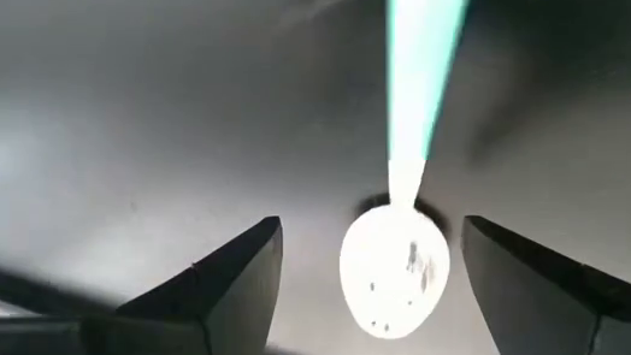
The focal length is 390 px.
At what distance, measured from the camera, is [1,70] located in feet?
0.539

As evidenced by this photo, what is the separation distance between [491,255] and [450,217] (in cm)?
4.7

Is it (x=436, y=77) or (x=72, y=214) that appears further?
(x=72, y=214)

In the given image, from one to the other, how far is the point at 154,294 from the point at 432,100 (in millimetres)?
77

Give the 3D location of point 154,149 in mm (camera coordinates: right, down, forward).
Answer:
(-66, -12, 165)

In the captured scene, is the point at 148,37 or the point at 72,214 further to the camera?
the point at 72,214

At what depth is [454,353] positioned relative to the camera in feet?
0.625

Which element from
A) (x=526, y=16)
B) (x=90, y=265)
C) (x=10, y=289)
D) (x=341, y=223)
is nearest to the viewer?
(x=526, y=16)

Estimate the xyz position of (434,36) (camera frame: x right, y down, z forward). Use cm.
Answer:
(2.7, -3.2, 8.7)

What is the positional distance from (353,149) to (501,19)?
5.8 cm

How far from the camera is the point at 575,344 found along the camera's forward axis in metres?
0.061

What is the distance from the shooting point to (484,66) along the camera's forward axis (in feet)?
0.316

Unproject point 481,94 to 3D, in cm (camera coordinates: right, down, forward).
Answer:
(4.5, -2.2, 10.1)

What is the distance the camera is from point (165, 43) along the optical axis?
12.7 cm

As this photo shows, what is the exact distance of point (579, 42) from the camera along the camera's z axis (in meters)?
0.085

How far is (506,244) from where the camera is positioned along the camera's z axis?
8.3 cm

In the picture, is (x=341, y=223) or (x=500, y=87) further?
(x=341, y=223)

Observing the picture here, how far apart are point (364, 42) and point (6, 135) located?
0.615 feet

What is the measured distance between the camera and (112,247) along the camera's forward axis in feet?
0.790

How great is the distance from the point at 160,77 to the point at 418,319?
0.132 m

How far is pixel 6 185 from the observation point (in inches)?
9.13

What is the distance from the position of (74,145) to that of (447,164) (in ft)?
0.537

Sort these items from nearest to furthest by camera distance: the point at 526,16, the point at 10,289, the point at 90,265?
the point at 526,16, the point at 90,265, the point at 10,289
